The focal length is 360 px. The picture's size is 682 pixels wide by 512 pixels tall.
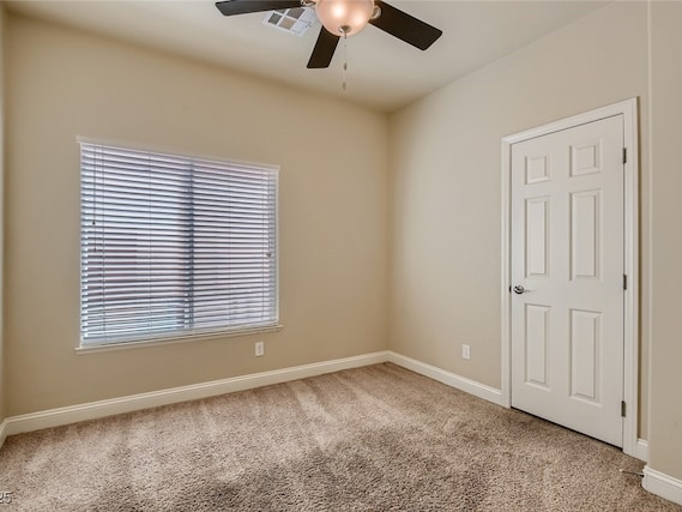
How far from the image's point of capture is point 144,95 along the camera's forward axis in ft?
8.93

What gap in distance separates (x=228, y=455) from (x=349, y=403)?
1.08m

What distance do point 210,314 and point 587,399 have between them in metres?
2.87

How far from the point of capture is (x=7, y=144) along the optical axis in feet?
7.42

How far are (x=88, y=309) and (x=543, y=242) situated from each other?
338cm

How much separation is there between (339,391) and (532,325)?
1665 mm

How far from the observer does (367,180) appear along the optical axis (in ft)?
13.0

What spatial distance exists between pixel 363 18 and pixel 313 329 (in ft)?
8.81

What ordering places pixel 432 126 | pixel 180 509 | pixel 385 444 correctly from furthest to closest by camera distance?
1. pixel 432 126
2. pixel 385 444
3. pixel 180 509

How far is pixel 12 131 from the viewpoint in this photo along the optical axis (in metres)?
2.28

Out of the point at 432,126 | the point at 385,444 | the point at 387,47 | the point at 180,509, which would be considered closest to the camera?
the point at 180,509

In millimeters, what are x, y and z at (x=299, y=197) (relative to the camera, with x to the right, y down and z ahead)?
(-418, -577, 3474)

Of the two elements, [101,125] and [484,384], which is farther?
[484,384]

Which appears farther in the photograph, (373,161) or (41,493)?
(373,161)

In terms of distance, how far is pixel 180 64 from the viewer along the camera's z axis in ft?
9.41

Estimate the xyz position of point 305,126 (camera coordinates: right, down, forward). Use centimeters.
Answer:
(-36, -129, 352)

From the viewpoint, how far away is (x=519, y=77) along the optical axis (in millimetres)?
2836

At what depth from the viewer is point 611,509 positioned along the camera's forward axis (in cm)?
177

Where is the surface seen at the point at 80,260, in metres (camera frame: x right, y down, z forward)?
(-1.88, 0.03, 2.49)

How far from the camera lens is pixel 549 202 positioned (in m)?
2.65

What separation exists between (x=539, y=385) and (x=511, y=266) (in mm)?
909

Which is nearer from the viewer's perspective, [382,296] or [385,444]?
[385,444]

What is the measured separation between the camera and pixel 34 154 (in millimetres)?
2345
